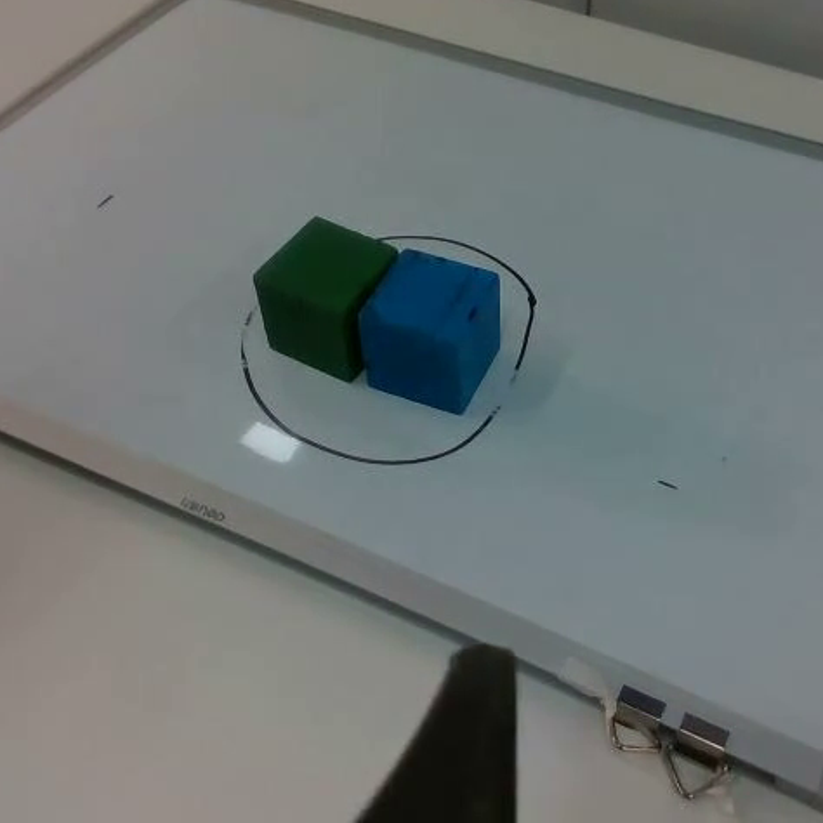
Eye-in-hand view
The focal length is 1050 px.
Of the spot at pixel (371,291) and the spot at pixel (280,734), the spot at pixel (371,291) is higher.
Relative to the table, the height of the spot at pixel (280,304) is 4.8 centimeters.
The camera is 38.0 centimeters above the table.
